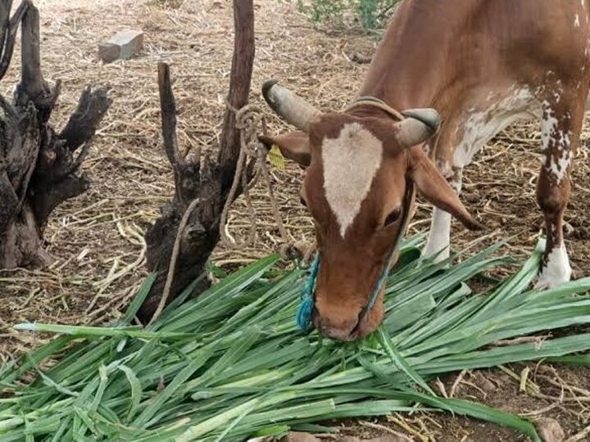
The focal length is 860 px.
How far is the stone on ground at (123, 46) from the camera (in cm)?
714.8
